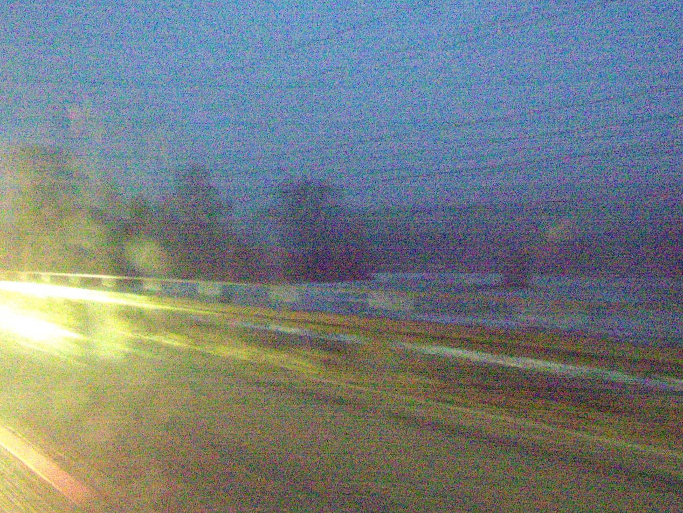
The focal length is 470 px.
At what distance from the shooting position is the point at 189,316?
10.5 meters

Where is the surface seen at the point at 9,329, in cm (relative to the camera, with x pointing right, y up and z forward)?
(-731, -156, 968)

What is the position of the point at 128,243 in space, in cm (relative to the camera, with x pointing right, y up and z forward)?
(-3568, 212, 7513)

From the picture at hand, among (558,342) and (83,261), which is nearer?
(558,342)

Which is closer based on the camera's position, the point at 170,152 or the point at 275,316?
the point at 170,152

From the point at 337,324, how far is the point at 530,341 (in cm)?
947

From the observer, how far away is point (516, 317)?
26660mm

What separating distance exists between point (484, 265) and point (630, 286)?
1817 millimetres

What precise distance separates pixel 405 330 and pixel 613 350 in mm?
8367

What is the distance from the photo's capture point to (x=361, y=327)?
2422 cm

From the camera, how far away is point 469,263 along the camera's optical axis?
23.7 ft

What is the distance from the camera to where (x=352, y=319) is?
25362 mm

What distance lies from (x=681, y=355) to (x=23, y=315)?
70.3 ft

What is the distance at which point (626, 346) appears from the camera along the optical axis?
18.1 meters

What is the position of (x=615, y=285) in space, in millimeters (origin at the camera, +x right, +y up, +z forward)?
(3380, -345, 6102)

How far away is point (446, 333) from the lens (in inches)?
859

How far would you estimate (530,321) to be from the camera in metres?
24.8

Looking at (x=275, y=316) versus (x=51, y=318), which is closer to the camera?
(x=51, y=318)

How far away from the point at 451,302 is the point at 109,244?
5706 centimetres

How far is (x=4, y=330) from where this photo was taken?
954 centimetres

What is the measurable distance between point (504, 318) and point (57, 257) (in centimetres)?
6230

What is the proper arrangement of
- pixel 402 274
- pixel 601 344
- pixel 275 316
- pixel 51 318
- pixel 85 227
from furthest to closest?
pixel 85 227
pixel 275 316
pixel 601 344
pixel 51 318
pixel 402 274

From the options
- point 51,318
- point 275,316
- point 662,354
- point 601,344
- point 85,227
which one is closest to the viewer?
point 51,318
